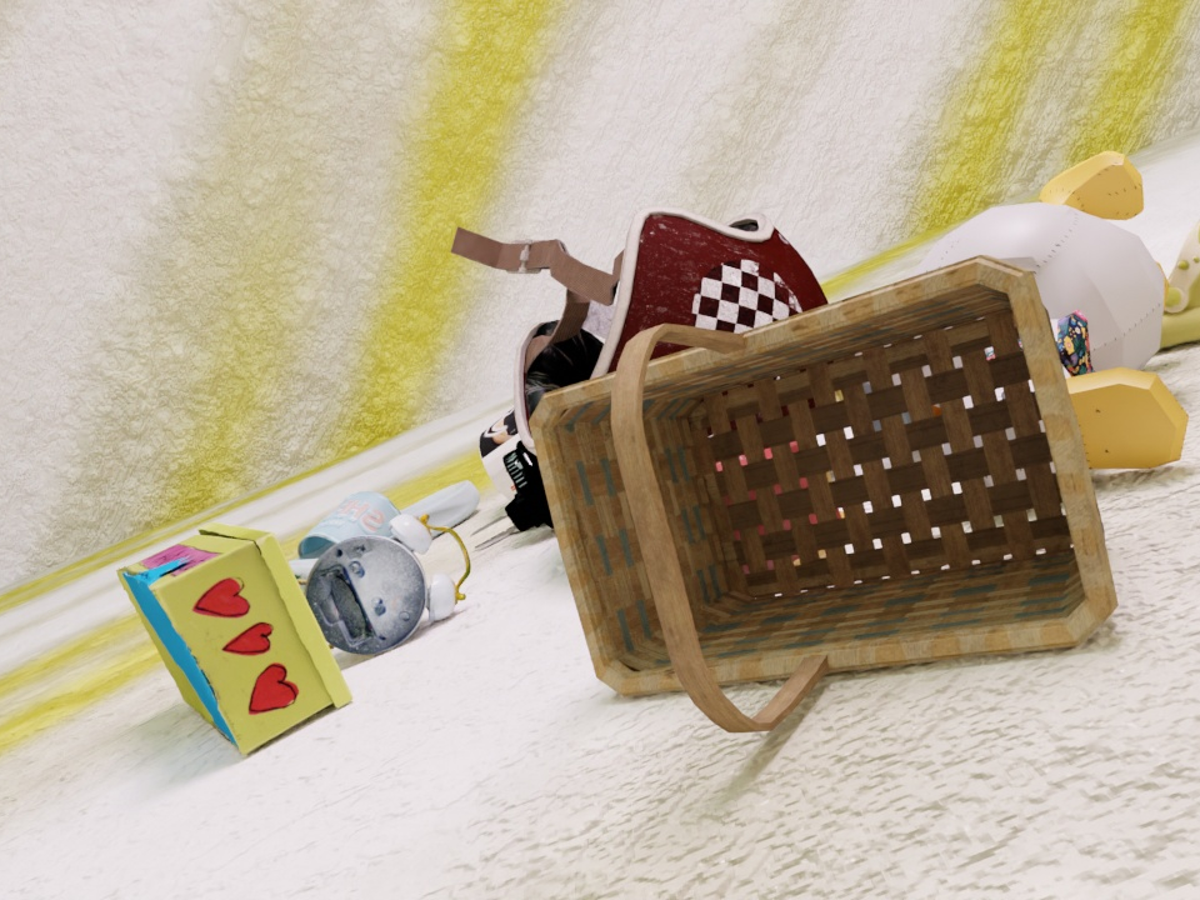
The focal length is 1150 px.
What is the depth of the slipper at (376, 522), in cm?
116.7
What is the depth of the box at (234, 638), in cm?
76.9
